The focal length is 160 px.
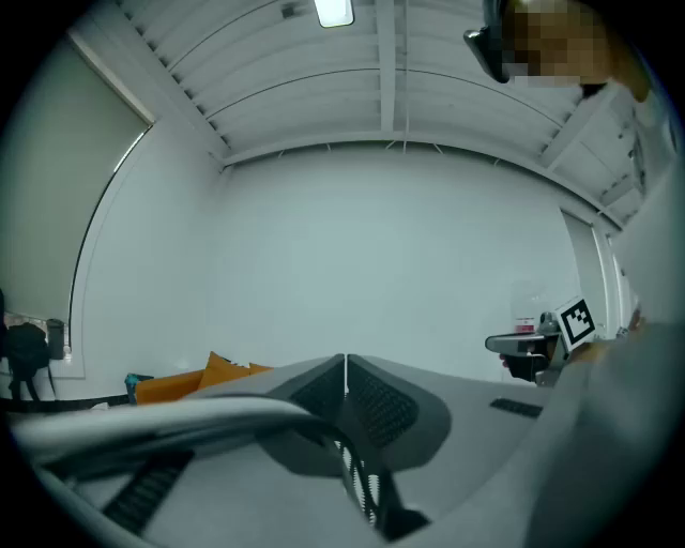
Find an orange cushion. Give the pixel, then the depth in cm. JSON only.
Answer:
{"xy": [226, 371], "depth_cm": 85.8}

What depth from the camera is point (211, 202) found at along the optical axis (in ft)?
4.75

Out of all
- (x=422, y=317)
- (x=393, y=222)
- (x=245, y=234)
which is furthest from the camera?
(x=245, y=234)

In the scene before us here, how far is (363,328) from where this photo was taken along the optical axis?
0.94 m

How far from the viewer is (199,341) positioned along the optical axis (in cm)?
108.1

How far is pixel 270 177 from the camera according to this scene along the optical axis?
1410mm

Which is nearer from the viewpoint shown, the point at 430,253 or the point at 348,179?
the point at 430,253

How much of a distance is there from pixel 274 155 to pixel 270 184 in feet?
1.60

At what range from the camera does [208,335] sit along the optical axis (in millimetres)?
1087

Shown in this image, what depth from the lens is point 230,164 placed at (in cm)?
153.2

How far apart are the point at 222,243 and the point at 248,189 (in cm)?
61.7

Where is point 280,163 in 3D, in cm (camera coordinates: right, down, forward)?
(-64.7, -117.1, 144.1)

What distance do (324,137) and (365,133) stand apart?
0.37 meters

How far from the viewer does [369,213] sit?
44.11 inches

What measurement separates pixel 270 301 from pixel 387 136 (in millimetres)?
1674

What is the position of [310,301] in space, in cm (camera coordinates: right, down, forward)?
(-20.6, 17.5, 103.2)

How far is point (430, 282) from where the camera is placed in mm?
937

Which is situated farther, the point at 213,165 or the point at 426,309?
the point at 213,165
